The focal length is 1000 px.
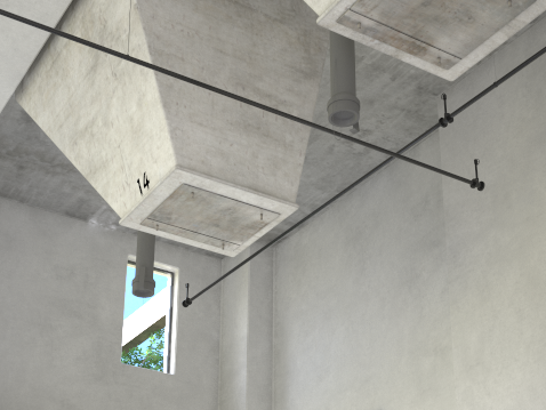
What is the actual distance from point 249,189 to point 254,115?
77 cm

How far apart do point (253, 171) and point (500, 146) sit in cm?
340

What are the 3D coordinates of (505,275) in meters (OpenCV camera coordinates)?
(2.34, 0.72, 10.29)

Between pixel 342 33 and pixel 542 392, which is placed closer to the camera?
pixel 342 33

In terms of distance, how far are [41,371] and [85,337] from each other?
868 mm

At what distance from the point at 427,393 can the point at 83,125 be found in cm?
493

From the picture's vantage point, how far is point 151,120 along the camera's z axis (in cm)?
865

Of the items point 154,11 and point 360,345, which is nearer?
point 154,11

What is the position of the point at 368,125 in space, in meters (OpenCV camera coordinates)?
(1.16, -0.95, 12.68)

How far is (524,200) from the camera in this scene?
10.4 metres

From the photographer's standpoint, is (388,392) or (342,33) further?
(388,392)

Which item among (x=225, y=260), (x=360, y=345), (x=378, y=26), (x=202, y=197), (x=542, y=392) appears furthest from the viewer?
(x=225, y=260)

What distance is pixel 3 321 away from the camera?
13346 millimetres

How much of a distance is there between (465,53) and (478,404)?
13.7 ft

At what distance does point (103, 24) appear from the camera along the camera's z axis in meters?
9.34

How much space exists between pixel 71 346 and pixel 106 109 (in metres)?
5.40

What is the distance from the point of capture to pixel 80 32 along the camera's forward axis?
972 centimetres

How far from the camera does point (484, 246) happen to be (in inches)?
421

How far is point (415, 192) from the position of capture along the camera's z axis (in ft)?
42.0

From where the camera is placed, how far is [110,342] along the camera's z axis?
556 inches

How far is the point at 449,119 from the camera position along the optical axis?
9462mm

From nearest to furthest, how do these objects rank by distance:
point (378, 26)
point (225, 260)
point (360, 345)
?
point (378, 26)
point (360, 345)
point (225, 260)

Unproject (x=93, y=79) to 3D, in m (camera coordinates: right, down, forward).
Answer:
(-1.68, -1.15, 9.53)
